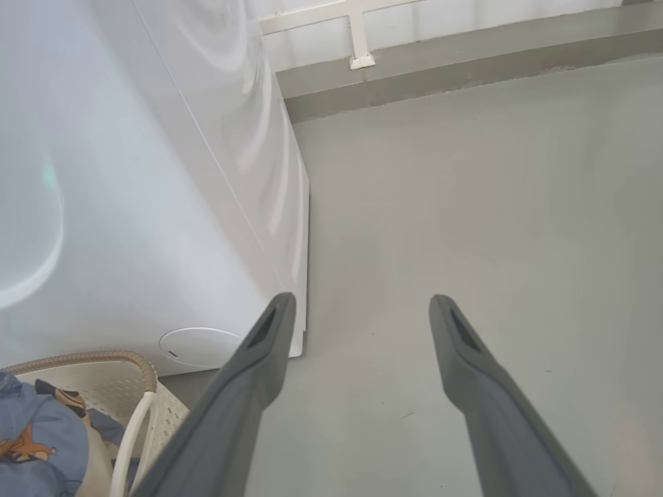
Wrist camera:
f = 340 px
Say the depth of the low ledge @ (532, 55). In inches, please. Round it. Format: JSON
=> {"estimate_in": 33}
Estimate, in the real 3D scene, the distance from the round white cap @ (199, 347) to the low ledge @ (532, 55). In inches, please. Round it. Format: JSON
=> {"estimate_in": 40}
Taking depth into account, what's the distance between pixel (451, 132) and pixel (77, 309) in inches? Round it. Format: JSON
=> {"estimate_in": 29}
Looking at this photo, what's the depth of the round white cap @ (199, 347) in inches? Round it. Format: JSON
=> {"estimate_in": 16}
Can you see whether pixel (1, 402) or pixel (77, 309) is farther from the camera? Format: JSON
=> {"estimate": "pixel (77, 309)"}
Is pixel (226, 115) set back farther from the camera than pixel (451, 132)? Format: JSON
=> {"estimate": false}
